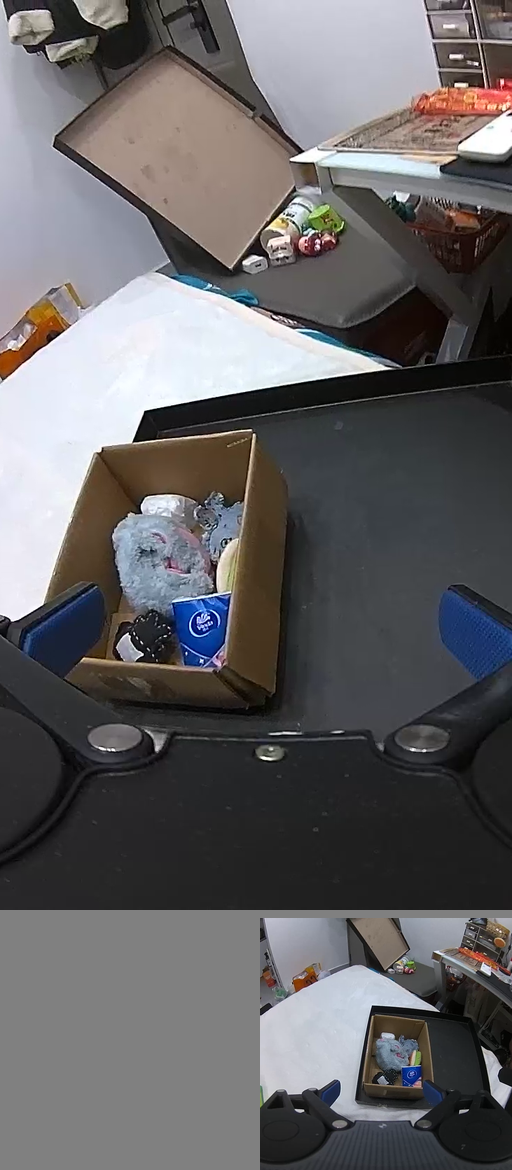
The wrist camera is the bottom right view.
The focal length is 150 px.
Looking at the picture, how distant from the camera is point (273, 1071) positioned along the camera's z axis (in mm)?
350

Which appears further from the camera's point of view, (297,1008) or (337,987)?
(337,987)

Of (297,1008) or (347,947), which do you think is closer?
(297,1008)

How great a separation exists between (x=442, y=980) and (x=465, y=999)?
0.400m

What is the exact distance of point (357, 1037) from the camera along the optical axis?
445 mm

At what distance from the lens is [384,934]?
70.3 cm

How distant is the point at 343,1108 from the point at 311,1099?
10.87 inches

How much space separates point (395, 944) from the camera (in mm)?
774

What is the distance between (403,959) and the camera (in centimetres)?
81.4

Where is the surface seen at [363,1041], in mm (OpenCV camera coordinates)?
(-69, -8, 437)

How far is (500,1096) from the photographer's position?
0.350 m

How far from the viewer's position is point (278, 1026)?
460 mm

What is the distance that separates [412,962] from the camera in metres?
0.804

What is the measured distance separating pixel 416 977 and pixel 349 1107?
2.446ft

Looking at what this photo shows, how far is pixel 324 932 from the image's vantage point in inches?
41.64

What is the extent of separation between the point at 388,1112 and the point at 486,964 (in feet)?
2.105

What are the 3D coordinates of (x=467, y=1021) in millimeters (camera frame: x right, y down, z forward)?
(325, -91, 509)

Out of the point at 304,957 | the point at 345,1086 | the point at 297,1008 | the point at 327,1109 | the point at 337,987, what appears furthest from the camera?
the point at 304,957

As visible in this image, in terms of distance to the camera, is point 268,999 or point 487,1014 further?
point 268,999

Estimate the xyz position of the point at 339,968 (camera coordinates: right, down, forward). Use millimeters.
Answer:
(-546, -903, 1477)

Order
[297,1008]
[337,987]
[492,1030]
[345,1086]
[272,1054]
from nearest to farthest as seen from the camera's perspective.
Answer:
[345,1086] < [272,1054] < [297,1008] < [337,987] < [492,1030]

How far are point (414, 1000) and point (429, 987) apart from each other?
0.699 feet

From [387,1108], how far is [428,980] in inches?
28.02
